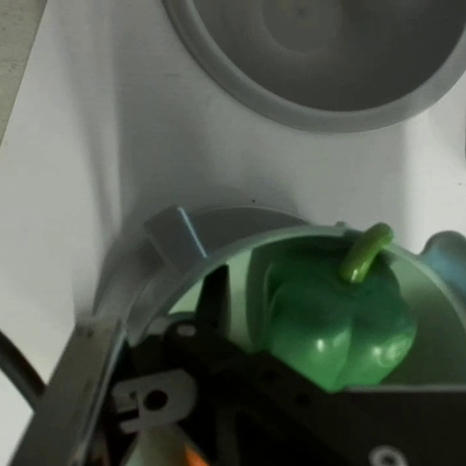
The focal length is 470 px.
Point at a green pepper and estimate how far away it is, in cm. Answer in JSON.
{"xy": [342, 325], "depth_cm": 13.6}
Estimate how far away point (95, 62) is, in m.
0.200
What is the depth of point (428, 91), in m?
0.220
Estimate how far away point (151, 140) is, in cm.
20.5
